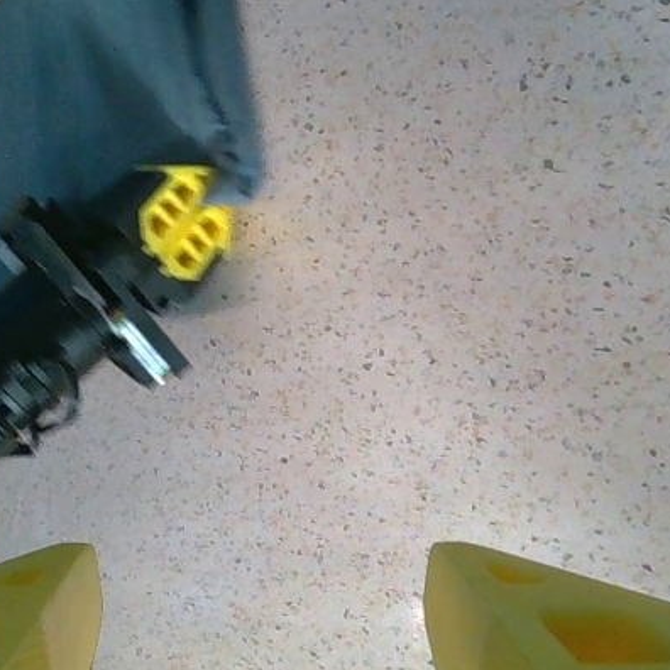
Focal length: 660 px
Along the gripper frame's vertical axis, how far is the grey cloth at [104, 68] from where the gripper points, in centimetres? Round it. Say it as you would aloud.
Answer: Up by four centimetres
What is the remaining forward travel for the fingers to reach the grey cloth at [104, 68], in centimetres? Round it. Say it as you would aloud.
Answer: Thirty-two centimetres
What lateral correction lines the TCP up with the grey cloth at [104, 68], in centimetres? Round it. Say it as you would aloud.
Answer: Left by eight centimetres
